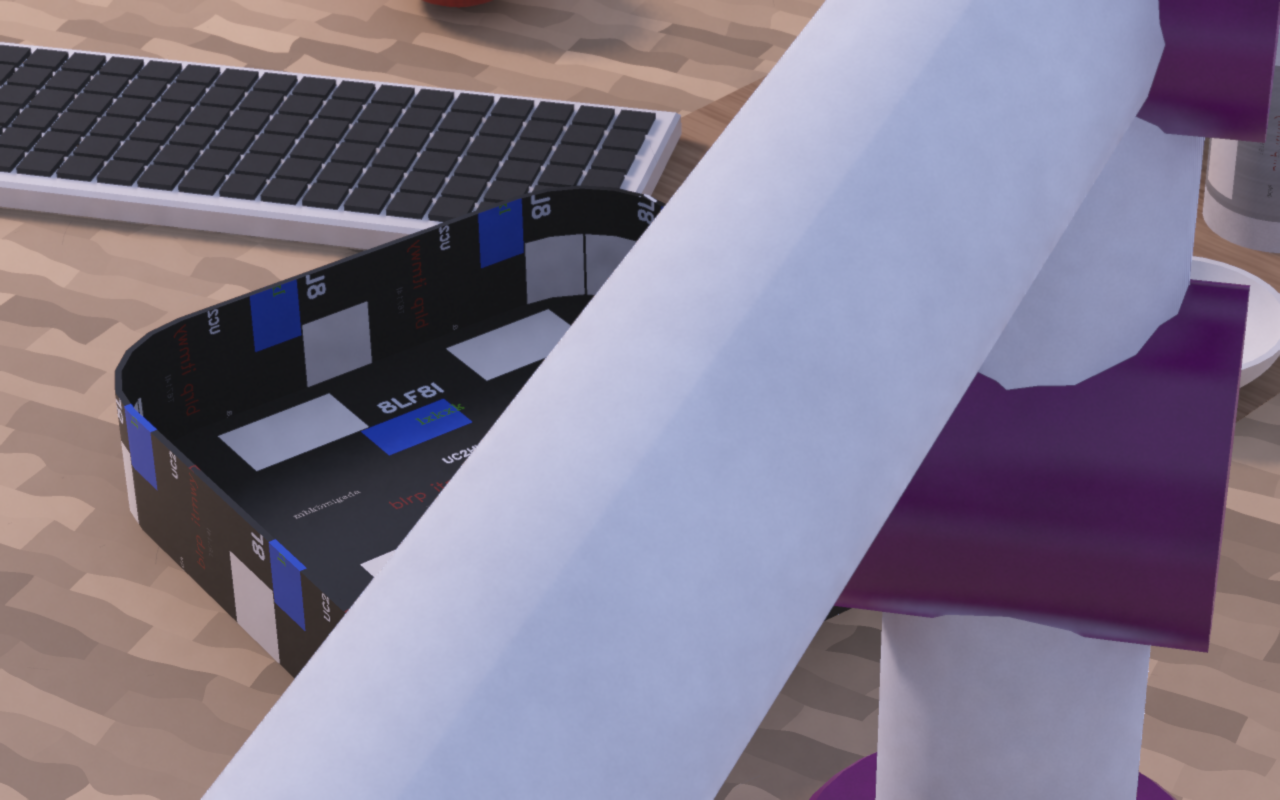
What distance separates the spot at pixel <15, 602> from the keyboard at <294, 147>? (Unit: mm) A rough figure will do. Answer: 320
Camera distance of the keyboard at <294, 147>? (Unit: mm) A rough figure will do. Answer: 1366
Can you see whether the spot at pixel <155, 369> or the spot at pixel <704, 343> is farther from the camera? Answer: spot at pixel <155, 369>
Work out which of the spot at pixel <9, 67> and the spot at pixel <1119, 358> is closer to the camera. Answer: spot at pixel <1119, 358>
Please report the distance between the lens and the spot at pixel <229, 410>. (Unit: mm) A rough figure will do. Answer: 1208
